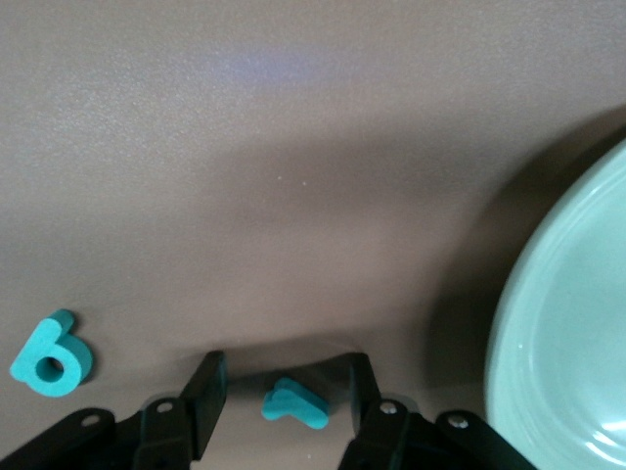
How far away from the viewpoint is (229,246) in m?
0.143

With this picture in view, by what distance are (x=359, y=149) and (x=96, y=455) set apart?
0.121 m

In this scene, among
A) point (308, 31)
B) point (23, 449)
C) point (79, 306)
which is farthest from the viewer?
point (79, 306)

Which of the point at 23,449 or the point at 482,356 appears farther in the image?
the point at 482,356

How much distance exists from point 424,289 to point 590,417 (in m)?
0.090

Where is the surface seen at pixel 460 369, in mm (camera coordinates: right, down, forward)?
(59, 54, 154)

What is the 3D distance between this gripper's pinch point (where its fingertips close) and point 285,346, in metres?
0.019

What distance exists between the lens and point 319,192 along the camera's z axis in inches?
5.43

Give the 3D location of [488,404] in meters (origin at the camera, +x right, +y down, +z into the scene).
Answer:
(0.059, 0.057, 0.128)

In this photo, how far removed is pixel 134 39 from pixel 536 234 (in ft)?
0.479

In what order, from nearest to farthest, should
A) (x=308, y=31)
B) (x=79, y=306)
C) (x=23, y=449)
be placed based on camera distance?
(x=23, y=449)
(x=308, y=31)
(x=79, y=306)

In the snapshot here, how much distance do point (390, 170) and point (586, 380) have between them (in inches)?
4.57

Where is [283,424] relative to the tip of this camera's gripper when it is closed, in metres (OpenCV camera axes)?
(-0.003, 0.021, -0.002)

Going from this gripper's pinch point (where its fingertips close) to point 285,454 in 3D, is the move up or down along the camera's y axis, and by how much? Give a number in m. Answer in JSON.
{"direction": "down", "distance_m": 0.036}

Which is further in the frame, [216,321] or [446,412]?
[216,321]

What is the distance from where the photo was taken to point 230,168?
0.446ft

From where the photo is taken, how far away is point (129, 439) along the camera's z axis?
0.108 metres

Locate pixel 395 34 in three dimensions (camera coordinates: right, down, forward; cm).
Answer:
(2.7, -6.7, 12.5)

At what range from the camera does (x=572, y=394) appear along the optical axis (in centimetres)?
15.1

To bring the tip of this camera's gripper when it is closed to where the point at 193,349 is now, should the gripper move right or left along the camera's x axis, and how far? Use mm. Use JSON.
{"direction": "left", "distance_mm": 39}

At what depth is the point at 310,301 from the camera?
0.148 metres

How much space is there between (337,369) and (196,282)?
67 mm

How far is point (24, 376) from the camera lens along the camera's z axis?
14.7cm

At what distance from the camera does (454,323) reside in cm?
14.9

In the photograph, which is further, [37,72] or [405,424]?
[37,72]

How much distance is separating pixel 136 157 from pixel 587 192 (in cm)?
15.2

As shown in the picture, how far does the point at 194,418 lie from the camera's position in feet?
0.391
